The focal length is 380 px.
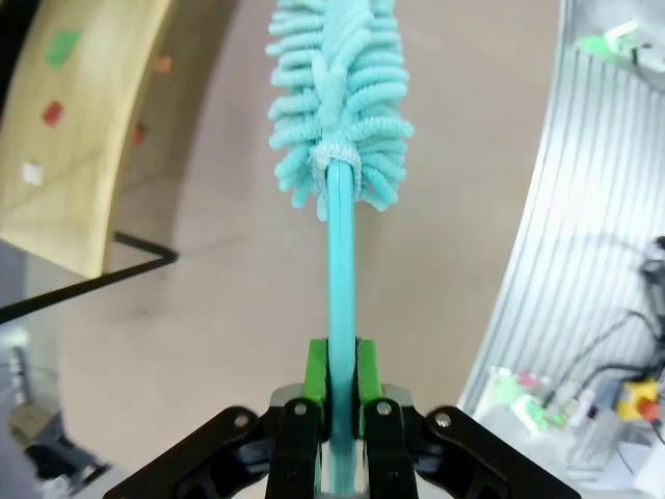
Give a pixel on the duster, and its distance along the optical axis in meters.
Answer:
(338,94), 0.132 meters

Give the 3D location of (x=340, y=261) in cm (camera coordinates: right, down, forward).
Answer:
(0.1, 0.2, 13.3)

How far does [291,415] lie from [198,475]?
32 millimetres

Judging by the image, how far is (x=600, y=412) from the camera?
1.885 feet

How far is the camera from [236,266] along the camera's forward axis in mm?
443

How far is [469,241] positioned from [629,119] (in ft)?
1.486

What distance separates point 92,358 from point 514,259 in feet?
2.234

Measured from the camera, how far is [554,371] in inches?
22.69

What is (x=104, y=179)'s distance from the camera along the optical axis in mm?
274

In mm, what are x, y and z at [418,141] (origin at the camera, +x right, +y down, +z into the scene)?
(91, -130, 410)

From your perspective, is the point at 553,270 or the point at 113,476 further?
the point at 113,476

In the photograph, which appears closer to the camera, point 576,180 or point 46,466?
point 576,180

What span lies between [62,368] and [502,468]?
0.658m

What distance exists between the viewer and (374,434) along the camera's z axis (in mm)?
94

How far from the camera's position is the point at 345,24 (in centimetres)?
13.3

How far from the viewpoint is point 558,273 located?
1.830 feet

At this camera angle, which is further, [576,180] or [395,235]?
[576,180]

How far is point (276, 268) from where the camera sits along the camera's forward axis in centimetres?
44.0
